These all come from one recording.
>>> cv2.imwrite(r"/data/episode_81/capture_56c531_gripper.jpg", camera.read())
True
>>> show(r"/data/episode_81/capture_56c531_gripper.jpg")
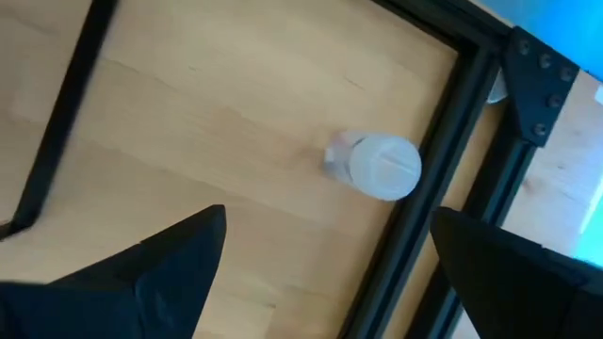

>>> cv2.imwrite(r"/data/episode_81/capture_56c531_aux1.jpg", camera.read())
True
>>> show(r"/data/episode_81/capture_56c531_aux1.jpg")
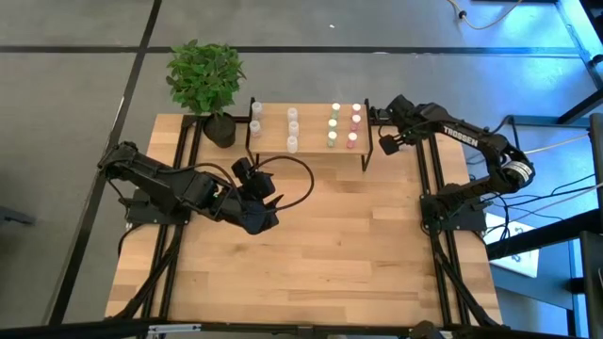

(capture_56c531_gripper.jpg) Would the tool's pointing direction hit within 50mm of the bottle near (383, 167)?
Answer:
yes
